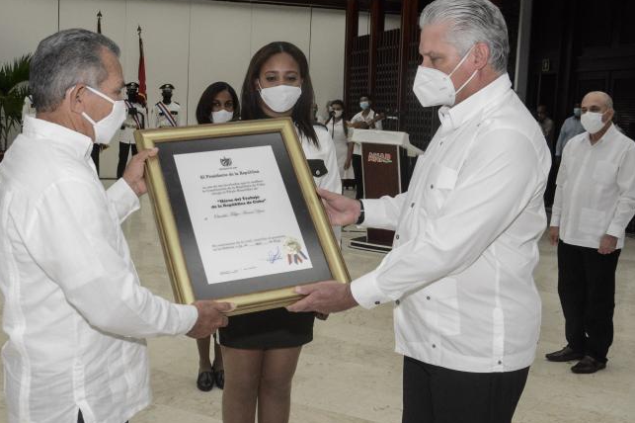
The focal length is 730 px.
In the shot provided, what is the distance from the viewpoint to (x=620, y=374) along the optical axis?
13.1ft

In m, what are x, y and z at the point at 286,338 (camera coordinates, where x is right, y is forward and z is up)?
(-0.10, 2.30, -0.40)

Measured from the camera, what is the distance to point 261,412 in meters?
2.39

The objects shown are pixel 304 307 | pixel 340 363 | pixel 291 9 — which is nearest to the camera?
pixel 304 307

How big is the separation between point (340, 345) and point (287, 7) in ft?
35.4

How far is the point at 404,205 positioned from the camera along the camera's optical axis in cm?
198

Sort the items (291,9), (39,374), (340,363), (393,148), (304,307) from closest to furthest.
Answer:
1. (39,374)
2. (304,307)
3. (340,363)
4. (393,148)
5. (291,9)

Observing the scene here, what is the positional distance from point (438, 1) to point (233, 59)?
12312 millimetres

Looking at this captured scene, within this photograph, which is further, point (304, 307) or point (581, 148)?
point (581, 148)

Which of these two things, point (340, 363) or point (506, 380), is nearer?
point (506, 380)

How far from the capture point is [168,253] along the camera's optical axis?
6.08 feet

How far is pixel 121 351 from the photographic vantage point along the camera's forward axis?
65.5 inches

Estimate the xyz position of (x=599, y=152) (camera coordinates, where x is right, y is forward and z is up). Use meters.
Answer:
(1.57, 4.08, 0.33)

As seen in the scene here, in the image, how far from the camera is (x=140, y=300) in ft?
5.06

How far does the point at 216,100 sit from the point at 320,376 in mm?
1478

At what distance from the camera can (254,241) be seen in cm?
195

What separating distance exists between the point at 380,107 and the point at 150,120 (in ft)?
13.4

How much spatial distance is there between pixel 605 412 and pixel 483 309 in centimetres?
206

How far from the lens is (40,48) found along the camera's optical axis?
1546 millimetres

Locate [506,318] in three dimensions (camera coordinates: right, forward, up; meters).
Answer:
(0.45, 1.76, -0.26)

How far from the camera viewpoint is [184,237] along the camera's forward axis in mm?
1879

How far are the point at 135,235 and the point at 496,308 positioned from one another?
6273 mm
